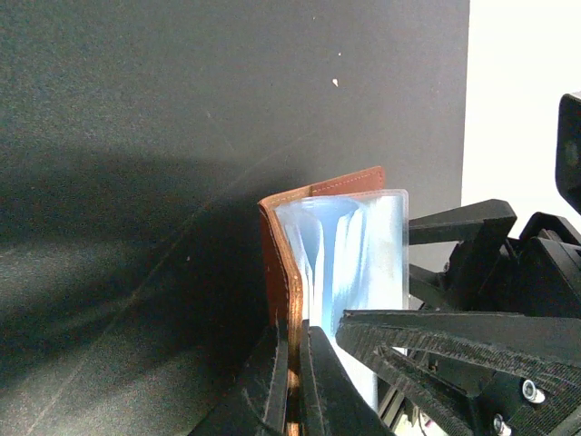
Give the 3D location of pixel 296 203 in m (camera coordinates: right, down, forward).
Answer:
(0.002, -0.007, 0.150)

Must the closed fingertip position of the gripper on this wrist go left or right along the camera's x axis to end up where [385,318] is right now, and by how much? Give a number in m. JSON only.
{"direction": "right", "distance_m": 0.033}

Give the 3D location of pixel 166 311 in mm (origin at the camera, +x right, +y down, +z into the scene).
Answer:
(-41, 30, 117)

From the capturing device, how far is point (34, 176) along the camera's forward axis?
3.28 inches

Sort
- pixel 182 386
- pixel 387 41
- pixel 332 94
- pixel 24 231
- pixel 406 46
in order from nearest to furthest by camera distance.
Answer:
pixel 24 231, pixel 182 386, pixel 332 94, pixel 387 41, pixel 406 46

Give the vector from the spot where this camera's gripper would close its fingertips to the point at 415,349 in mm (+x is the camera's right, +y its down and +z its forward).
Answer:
(42, 11, 26)

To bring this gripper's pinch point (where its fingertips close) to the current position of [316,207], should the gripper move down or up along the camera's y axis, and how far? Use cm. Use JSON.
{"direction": "up", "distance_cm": 3.8}

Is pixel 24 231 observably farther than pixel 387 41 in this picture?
No

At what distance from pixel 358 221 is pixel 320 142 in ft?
0.231

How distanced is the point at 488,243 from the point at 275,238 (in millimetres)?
115

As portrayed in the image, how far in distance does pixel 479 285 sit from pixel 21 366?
187 mm

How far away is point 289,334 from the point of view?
0.278 ft

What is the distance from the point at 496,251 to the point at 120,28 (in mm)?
177

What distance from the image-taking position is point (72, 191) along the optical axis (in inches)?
3.56

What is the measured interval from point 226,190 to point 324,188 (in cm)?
5.4

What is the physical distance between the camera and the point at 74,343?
9.3cm

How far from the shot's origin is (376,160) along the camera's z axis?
26.8 centimetres

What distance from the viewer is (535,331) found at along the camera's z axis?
109 millimetres

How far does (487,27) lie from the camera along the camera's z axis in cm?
62.2

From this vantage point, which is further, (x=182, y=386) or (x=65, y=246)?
(x=182, y=386)

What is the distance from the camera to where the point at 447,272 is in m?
0.195

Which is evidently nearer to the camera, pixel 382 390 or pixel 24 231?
pixel 24 231

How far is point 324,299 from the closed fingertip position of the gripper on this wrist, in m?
0.038

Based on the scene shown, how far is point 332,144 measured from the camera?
0.208 metres

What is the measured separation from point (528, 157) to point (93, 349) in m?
0.726

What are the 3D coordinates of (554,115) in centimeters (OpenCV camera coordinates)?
(44.5, -17.8, 59.6)

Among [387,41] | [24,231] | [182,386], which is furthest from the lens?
[387,41]
